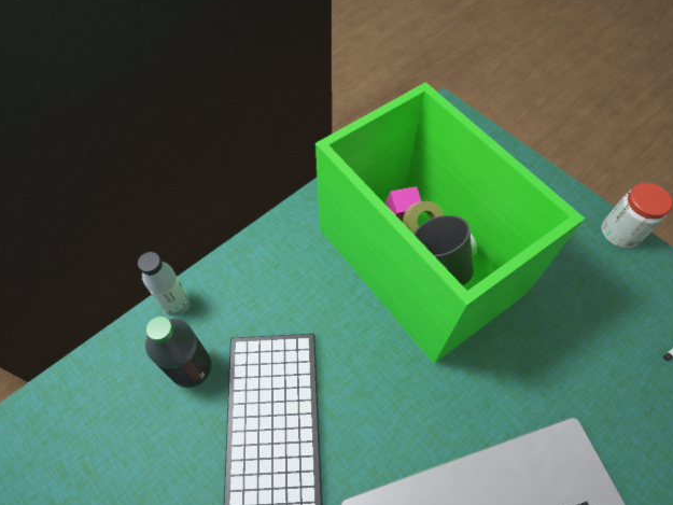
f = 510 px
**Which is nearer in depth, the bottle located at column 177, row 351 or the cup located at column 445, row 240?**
The bottle is closest.

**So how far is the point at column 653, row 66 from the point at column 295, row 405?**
The distance is about 80.4 inches.

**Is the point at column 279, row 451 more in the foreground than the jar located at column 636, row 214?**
yes

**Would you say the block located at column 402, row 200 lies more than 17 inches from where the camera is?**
yes

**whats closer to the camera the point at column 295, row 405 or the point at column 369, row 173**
The point at column 295, row 405 is nearer.

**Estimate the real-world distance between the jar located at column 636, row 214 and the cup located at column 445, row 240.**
It comes to 12.5 inches.

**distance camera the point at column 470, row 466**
27.3 inches.

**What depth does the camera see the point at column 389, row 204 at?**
The point at column 389, row 204 sits about 32.9 inches away.

